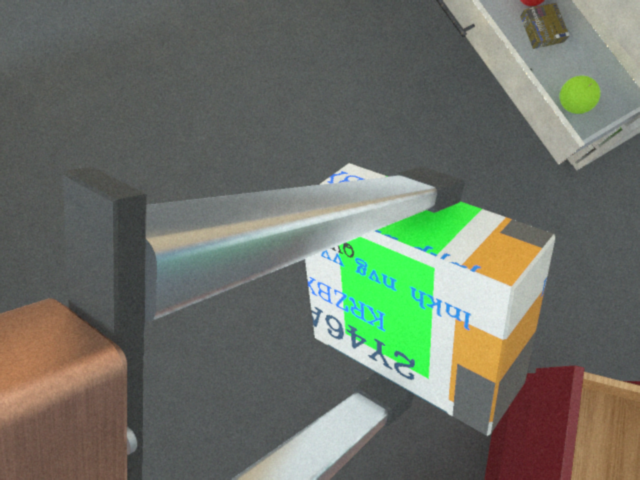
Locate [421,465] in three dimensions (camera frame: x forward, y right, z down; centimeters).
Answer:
(124.5, 21.6, 48.0)

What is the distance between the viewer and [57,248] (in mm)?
1303

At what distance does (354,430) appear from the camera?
0.196 meters

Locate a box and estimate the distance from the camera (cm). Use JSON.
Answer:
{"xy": [436, 304], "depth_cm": 18.2}

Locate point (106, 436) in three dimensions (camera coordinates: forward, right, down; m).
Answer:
(0.096, -0.035, 0.032)

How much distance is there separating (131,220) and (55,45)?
1.540 meters

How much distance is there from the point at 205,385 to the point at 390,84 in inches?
33.17

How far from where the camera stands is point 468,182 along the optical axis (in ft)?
4.630

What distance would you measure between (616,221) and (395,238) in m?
1.416

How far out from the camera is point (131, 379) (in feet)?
0.338

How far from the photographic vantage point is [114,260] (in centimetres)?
9.2

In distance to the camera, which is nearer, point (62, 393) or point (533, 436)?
point (62, 393)

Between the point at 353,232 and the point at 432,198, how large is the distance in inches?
1.63

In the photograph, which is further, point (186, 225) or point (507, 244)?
point (507, 244)

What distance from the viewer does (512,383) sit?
0.654 feet

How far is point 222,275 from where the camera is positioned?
109 mm

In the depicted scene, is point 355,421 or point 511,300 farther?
point 355,421

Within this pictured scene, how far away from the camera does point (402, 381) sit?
0.712ft
